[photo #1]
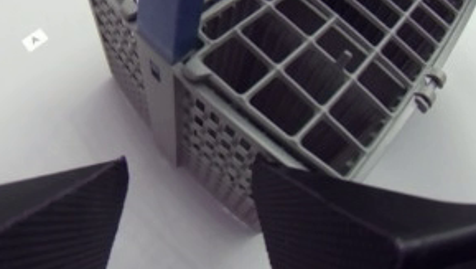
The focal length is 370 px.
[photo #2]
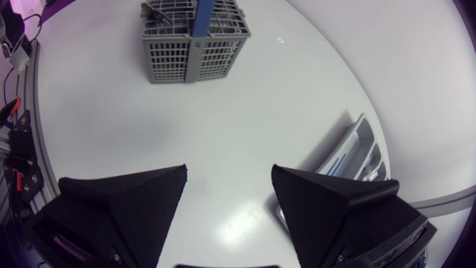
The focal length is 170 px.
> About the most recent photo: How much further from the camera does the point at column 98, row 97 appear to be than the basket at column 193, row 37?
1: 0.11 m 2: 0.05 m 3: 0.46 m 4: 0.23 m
2: 0.05 m
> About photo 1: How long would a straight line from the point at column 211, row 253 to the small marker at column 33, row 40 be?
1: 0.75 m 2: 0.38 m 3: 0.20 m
3: 0.20 m
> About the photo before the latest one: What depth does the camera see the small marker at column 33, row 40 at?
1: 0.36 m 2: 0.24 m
2: 0.24 m
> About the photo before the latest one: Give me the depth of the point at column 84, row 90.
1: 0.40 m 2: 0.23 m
2: 0.23 m
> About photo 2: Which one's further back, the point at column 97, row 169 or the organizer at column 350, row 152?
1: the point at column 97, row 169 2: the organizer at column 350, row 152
2: the organizer at column 350, row 152
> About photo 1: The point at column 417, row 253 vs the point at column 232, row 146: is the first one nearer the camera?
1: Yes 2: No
1: Yes
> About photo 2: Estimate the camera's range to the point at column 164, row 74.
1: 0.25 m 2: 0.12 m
1: 0.25 m
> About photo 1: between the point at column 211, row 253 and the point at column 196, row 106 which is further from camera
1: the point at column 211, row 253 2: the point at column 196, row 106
1: the point at column 211, row 253
